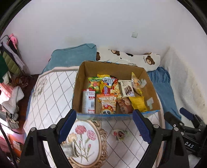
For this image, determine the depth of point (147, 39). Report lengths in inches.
Approx. 33.9in.
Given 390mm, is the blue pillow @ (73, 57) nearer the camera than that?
Nope.
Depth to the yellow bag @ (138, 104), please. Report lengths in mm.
Approx. 316mm.
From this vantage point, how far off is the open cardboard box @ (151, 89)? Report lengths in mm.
Approx. 313mm.
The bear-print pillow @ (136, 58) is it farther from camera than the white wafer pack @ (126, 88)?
Yep.
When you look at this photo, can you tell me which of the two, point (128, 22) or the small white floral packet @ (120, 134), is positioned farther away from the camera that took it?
Point (128, 22).
